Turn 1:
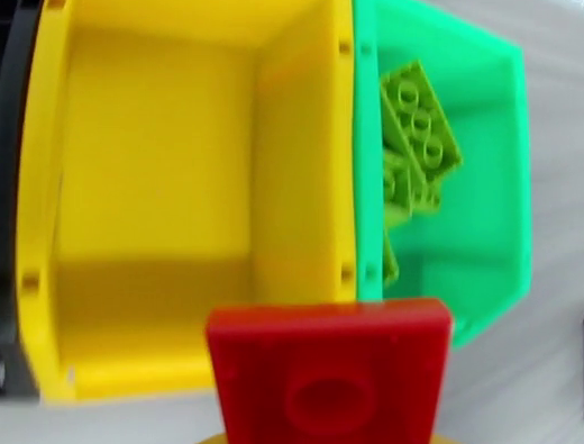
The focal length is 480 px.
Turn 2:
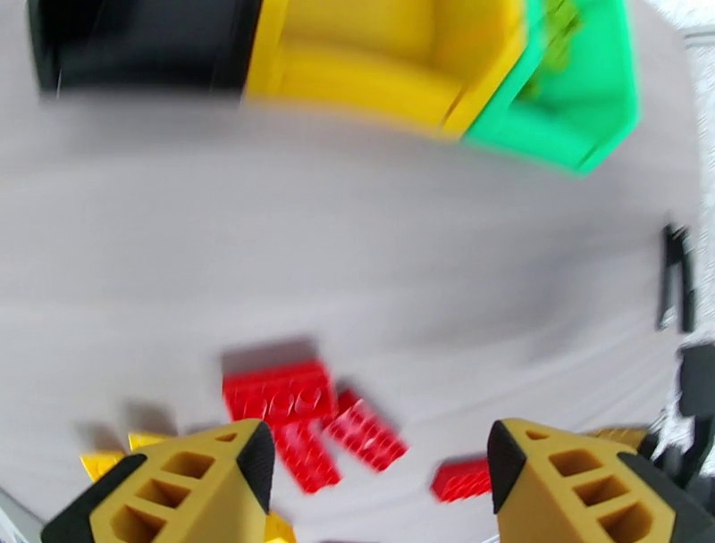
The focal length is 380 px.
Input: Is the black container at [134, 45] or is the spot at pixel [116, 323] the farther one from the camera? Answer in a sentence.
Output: Seen from the camera, of the black container at [134, 45] and the spot at pixel [116, 323] the further one is the spot at pixel [116, 323].
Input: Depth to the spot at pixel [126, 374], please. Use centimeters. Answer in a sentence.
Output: The camera sees the spot at pixel [126, 374] at a depth of 18.1cm.
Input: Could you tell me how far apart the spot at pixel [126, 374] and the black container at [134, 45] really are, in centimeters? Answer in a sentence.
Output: The estimated distance from the black container at [134, 45] to the spot at pixel [126, 374] is 18.0cm.
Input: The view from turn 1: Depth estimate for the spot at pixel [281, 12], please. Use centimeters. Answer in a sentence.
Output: The distance between the camera and the spot at pixel [281, 12] comes out to 19.2cm.
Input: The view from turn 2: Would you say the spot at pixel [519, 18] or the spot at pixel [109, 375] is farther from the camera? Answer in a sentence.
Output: Ranking the spot at pixel [519, 18] and the spot at pixel [109, 375] by depth, the farther comes out as the spot at pixel [109, 375].
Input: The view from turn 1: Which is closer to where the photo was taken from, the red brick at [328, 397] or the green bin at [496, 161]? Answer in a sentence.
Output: The nearer to the camera, of the red brick at [328, 397] and the green bin at [496, 161], is the red brick.
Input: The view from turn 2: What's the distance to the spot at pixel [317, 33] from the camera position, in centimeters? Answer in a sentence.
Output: The distance between the camera and the spot at pixel [317, 33] comes out to 18.4cm.
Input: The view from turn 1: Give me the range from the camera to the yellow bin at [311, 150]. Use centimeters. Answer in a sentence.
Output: The distance between the lens and the yellow bin at [311, 150] is 18.9cm.
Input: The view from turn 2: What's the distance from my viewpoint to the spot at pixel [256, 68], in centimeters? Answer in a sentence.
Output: The range from the camera to the spot at pixel [256, 68] is 14.2cm.
